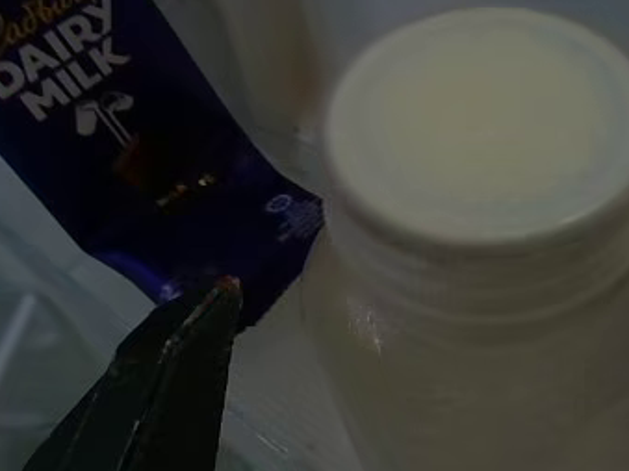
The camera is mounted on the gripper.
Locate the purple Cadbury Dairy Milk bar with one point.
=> [93, 123]
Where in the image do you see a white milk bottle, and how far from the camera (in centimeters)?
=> [490, 253], 7.7 cm
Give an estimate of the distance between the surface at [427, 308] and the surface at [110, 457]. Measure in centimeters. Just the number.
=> 3.5
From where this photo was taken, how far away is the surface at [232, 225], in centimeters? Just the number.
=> 18.6
